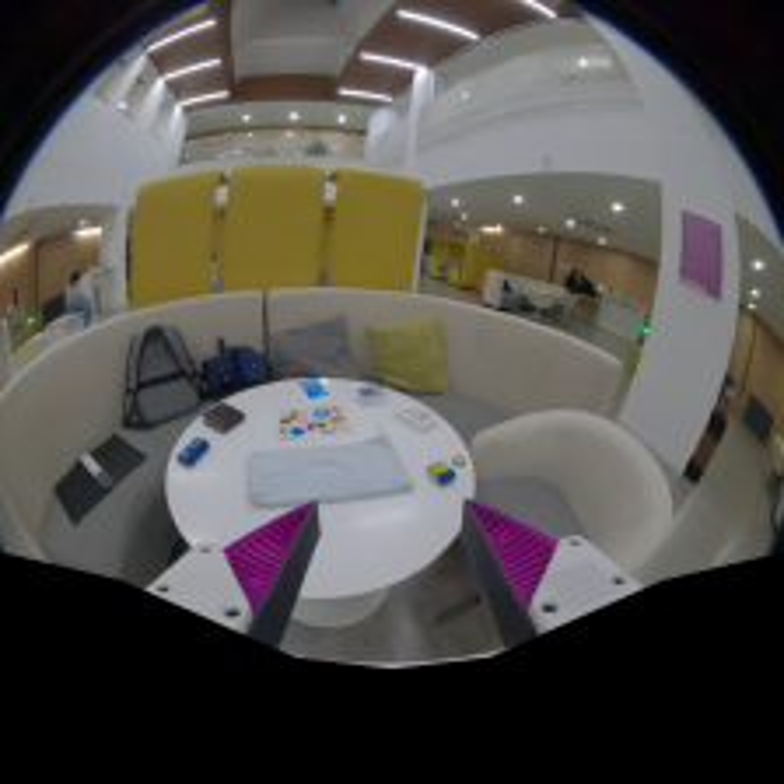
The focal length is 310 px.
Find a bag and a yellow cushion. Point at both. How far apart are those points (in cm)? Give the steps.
Bag: pixel (162, 372), depth ≈ 114.3 cm
Yellow cushion: pixel (411, 355), depth ≈ 163.1 cm
Difference across the image ≈ 119.2 cm
Depth difference = 163.1 − 114.3 = 48.8 cm
Straight-line distance = √(difference across the image² + depth difference²) = √(119.2² + 48.8²) = 128.8 cm
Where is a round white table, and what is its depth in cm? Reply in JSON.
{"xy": [229, 516], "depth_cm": 53.3}
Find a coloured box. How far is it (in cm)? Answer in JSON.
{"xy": [313, 386], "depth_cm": 106.9}
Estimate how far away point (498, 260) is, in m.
9.182
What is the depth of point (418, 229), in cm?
177.9
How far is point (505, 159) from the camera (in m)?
3.294
